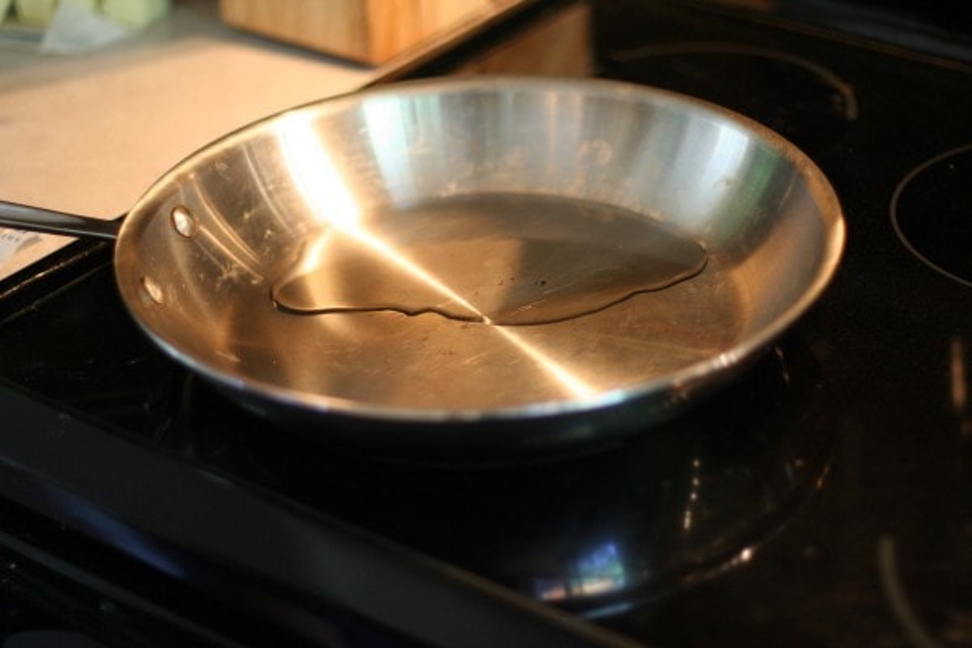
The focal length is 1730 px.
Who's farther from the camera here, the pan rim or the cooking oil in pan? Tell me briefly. Farther: the cooking oil in pan
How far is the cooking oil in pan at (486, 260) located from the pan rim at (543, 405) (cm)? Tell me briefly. ~18.3 centimeters
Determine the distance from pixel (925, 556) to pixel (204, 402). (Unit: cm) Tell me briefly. About 27.2 centimeters.
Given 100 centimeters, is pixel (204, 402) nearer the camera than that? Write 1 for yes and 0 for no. 1
